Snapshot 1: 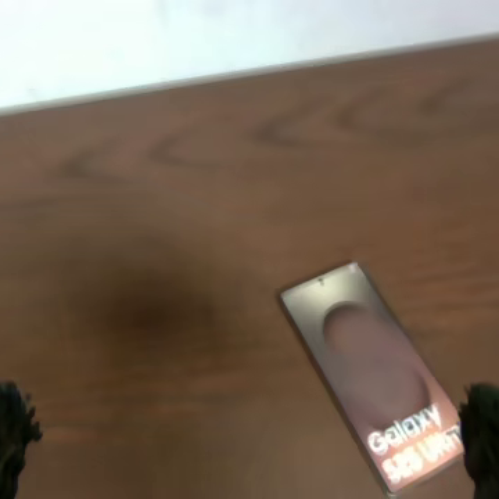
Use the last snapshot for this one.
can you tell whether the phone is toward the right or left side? Right.
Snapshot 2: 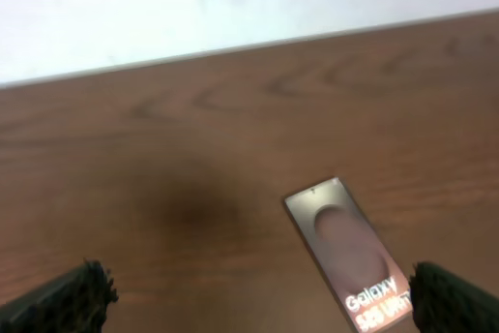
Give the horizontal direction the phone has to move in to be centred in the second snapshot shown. Left.
